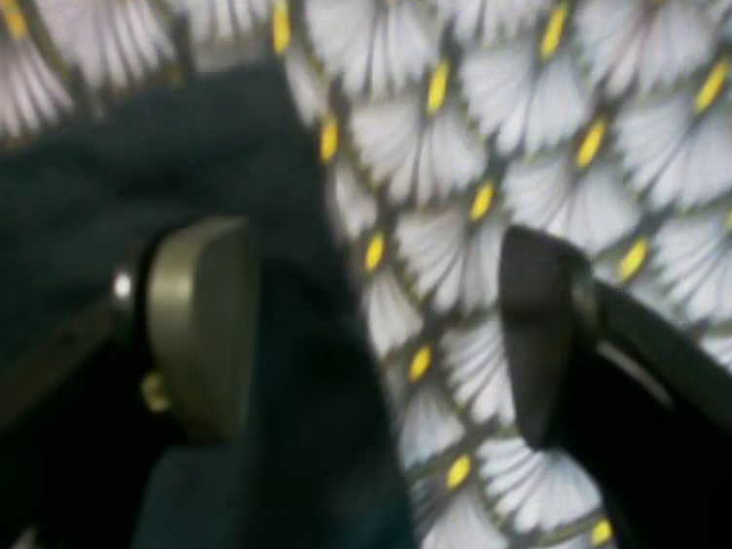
Give the 3D distance separating point 72,146 and point 333,116.
Answer: approximately 6.1 cm
How far away from the viewer does point 72,146 sit?
Answer: approximately 12.6 cm
What's the straight distance from point 37,27 over to point 126,68?
Answer: approximately 2.3 cm
Looking at this photo, what's the depth of point 126,68?
Answer: approximately 12.5 cm
I'd like the distance from the camera to point 575,518.
Answer: approximately 12.2 cm
